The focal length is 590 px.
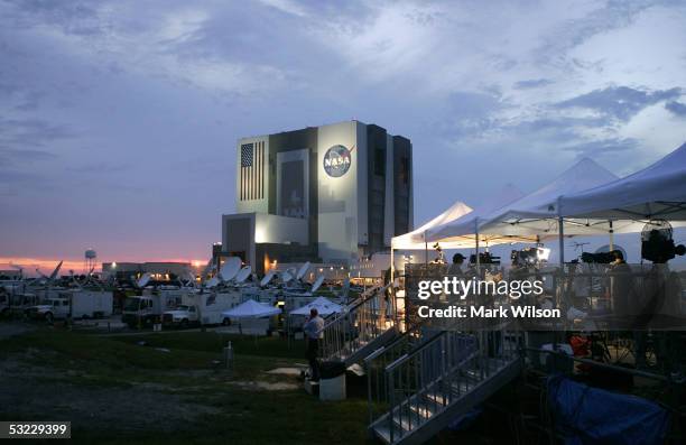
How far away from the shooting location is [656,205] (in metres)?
11.4

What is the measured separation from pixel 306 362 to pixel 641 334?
1520 centimetres

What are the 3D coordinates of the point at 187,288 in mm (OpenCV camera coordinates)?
(-10899, 4643, 41188)

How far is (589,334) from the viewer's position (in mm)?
10289

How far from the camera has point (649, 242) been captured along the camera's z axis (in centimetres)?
873

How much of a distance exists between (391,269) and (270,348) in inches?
409

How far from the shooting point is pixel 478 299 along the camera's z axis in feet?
31.7

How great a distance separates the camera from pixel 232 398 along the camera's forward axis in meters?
14.1

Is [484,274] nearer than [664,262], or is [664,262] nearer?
[664,262]

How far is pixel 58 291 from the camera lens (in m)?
39.6

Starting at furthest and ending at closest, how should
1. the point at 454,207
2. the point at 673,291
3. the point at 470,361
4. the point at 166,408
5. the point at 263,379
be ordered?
1. the point at 454,207
2. the point at 263,379
3. the point at 166,408
4. the point at 470,361
5. the point at 673,291

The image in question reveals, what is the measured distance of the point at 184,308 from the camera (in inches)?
1433

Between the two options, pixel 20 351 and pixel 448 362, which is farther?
pixel 20 351

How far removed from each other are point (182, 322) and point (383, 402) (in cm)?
2354

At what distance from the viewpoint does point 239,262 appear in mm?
45438

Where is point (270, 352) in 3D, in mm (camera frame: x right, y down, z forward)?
(-3123, 5617, 25344)

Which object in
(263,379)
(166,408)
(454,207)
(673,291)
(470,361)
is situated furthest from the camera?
(454,207)

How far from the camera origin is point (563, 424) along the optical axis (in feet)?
26.3

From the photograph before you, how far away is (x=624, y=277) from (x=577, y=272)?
1186 millimetres

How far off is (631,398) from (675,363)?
4.23 feet

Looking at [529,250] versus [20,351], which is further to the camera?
[20,351]

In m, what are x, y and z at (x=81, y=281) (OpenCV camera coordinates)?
(-28.26, 6.41, 63.34)

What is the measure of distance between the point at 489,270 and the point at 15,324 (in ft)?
79.0
